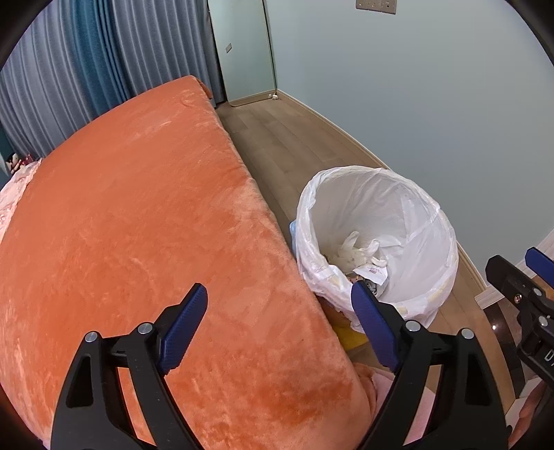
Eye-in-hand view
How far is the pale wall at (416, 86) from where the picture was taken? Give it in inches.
24.1 in
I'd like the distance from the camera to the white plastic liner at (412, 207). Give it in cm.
33.1 cm
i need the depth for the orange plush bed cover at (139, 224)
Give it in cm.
33.2 cm
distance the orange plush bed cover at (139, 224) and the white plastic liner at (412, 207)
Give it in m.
0.499 m
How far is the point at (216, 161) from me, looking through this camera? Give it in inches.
16.6 in
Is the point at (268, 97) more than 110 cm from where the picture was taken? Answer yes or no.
yes
